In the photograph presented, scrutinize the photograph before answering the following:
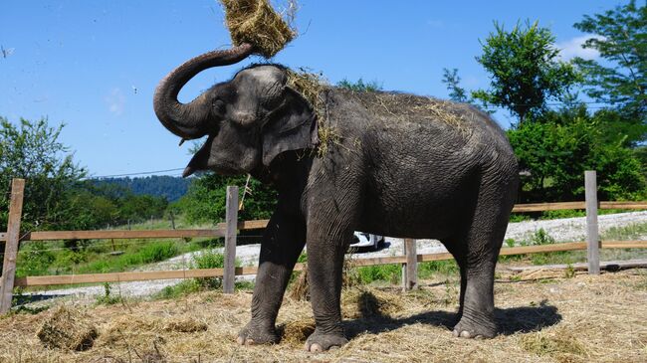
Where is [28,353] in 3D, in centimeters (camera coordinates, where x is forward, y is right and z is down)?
(553, -262, 153)

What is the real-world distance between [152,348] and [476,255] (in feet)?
11.0

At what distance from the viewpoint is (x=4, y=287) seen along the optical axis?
9.10 m

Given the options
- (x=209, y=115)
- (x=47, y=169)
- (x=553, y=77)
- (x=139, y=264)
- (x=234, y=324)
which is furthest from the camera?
(x=553, y=77)

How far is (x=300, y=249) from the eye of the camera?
655 cm

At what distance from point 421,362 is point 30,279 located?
258 inches

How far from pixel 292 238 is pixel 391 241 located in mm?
16558

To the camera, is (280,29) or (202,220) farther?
(202,220)

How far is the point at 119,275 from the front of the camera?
9.67 m

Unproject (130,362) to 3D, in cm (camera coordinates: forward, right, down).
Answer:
(492, -152, 143)

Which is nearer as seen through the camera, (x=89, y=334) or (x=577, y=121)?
(x=89, y=334)

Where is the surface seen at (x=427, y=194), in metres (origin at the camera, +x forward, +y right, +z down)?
(6.25, 1.05, 0.13)

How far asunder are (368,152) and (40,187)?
79.2 ft

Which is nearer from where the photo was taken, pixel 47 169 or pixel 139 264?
pixel 139 264

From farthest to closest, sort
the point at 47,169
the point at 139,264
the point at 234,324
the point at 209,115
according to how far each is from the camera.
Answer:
the point at 47,169
the point at 139,264
the point at 234,324
the point at 209,115

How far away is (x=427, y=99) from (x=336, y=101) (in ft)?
3.84

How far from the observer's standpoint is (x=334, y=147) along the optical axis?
5.87m

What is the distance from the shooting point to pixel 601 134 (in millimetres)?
31047

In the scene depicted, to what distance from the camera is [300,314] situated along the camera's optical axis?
25.0 ft

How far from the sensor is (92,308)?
9180mm

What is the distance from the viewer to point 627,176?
26766 millimetres

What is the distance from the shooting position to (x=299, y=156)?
586cm

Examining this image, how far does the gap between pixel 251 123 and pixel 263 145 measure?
0.78 feet
